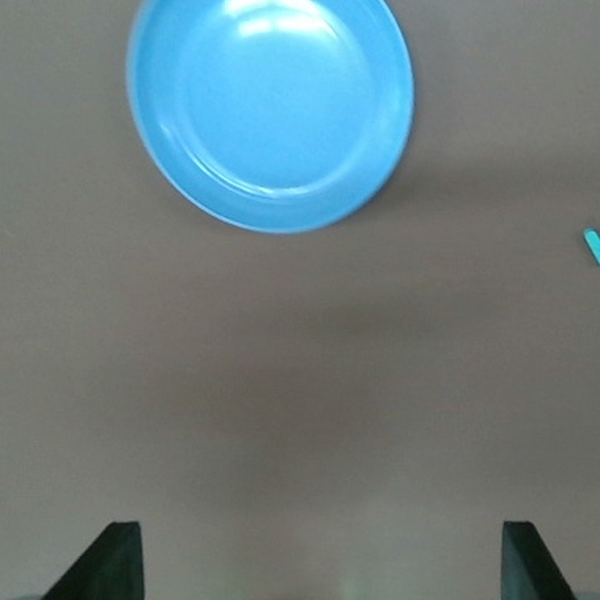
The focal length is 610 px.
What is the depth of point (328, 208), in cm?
45.6
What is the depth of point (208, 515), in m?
0.60
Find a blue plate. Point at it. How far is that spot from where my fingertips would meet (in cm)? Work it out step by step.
Where the fingertips would meet: pixel (324, 535), depth ≈ 16.4 cm
Blue plate: pixel (271, 76), depth ≈ 43.3 cm
Forward = object depth - fingertip depth = 43.3 - 16.4 = 26.9 cm
Right of the fingertips ≈ -5.4 cm
Down from the fingertips ≈ -22.5 cm
Total distance = √(forward² + right² + down²) = √(26.9² + (-5.4)² + (-22.5)²) = 35.5 cm
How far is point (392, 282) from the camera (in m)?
0.50
